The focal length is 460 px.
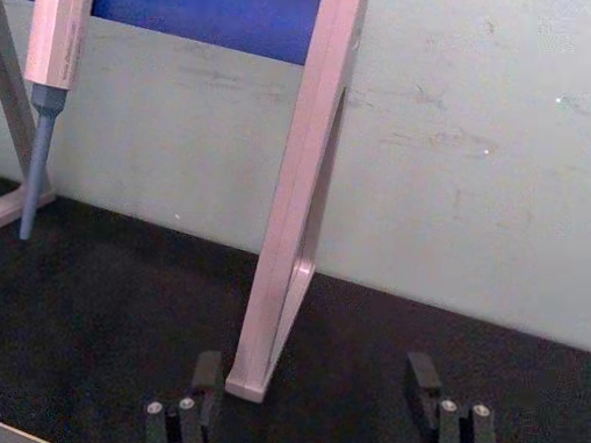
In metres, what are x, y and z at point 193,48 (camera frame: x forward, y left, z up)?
(0.396, 0.089, 0.151)

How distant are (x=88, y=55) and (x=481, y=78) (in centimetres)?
34.4

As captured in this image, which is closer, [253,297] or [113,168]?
[253,297]

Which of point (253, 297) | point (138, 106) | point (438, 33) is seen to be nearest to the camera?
point (253, 297)

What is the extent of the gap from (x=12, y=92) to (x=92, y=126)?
76 mm

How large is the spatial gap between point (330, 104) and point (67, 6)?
0.155 metres

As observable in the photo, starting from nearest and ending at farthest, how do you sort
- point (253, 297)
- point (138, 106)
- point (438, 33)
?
point (253, 297)
point (438, 33)
point (138, 106)

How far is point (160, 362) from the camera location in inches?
12.40

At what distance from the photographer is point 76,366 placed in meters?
0.300

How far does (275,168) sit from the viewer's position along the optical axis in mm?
425

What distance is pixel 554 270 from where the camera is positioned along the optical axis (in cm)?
40.1

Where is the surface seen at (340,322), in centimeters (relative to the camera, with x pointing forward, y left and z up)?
(38.6, -3.8, -8.5)

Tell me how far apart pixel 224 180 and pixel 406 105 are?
18.2cm

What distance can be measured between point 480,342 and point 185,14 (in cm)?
34.5

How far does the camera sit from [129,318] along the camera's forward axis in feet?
1.134

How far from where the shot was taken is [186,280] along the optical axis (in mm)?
397

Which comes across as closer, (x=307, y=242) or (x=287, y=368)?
(x=287, y=368)

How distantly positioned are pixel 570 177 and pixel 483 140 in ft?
0.250

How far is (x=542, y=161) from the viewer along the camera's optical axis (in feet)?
1.207

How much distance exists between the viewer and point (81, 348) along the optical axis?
1.029 feet

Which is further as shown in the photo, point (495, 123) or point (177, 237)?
point (177, 237)

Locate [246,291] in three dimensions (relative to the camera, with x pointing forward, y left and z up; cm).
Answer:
(40.1, 4.3, -6.1)

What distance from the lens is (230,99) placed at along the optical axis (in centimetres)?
40.7
